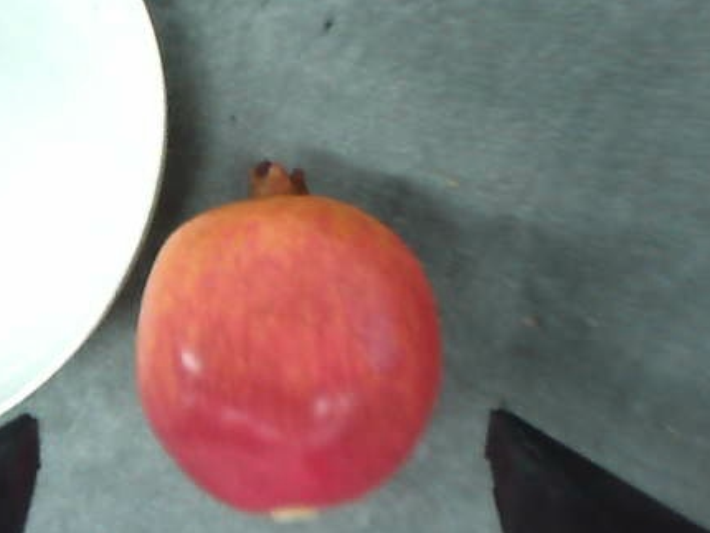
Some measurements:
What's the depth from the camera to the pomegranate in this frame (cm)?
15.4 cm
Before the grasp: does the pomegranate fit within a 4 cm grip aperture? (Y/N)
N
